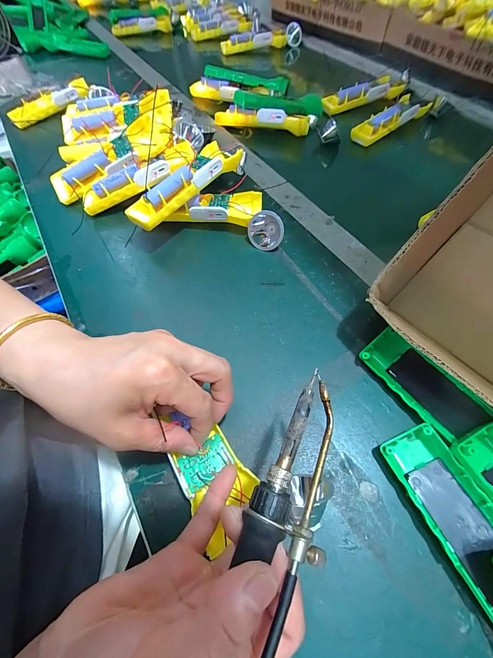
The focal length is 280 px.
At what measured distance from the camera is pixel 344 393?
25.7 centimetres

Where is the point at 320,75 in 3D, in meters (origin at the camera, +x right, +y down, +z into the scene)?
(0.213, -0.729, 0.809)

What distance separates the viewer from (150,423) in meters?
0.18

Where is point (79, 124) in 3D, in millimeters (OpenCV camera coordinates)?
(-249, -304, 420)

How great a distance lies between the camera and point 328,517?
0.21m

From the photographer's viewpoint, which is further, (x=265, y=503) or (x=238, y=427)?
(x=238, y=427)

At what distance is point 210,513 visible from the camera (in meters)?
0.18

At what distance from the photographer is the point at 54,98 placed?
517 mm

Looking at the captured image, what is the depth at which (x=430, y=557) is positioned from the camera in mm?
196

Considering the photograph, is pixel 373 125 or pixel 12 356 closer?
pixel 12 356

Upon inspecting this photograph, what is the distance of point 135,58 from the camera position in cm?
69.8

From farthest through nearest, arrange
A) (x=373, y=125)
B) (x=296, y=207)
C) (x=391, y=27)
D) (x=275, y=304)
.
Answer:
(x=391, y=27) > (x=373, y=125) > (x=296, y=207) > (x=275, y=304)

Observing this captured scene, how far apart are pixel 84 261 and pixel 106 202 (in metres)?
0.09

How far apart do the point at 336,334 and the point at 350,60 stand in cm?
86.0

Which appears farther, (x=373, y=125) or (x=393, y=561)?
(x=373, y=125)

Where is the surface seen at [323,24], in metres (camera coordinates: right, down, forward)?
(0.213, -0.839, 0.776)

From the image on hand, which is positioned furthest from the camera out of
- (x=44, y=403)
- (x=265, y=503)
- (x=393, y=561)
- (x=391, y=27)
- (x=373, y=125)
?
(x=391, y=27)

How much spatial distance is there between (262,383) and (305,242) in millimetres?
196

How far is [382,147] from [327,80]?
50.0 centimetres

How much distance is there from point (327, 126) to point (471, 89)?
0.40 meters

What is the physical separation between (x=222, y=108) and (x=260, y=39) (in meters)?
0.36

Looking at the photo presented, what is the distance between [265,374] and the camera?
10.68 inches

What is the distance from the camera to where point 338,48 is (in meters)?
0.76
